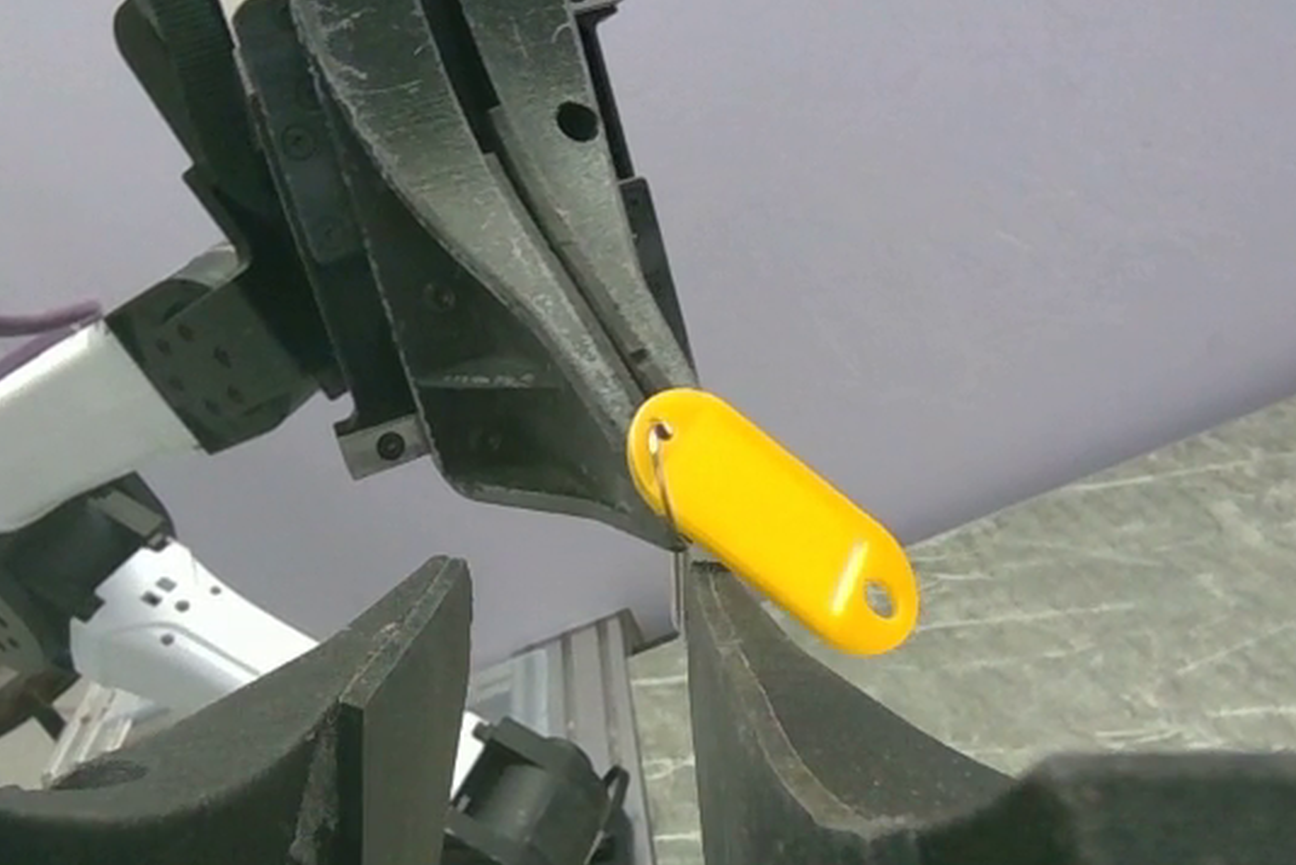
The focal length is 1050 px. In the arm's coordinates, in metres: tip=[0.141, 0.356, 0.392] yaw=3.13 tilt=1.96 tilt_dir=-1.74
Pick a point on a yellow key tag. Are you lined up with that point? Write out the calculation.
Yellow key tag: at (757, 505)
Going straight down, the gripper lands: below the picture
Error right in the picture ≈ 0.028 m
Error up in the picture ≈ -0.002 m
Picture right, in the arm's axes = (cos(yaw), sin(yaw)) = (cos(3.13), sin(3.13)) = (-1.000, 0.012)
Picture up, in the arm's axes = (-sin(yaw), cos(yaw)) = (-0.012, -1.000)
Move = error right * picture right + error up * picture up = 0.028 * (-1.000, 0.012) + (-0.002) * (-0.012, -1.000) = (-0.028, 0.002) m
New position = tip + move = (0.141, 0.356) + (-0.028, 0.002) = (0.113, 0.358) m
Distance to move = sqrt((-0.028)^2 + 0.002^2) = 0.028 m
Lined up (within 0.02 m)? 0.028 >= 0.02, so no
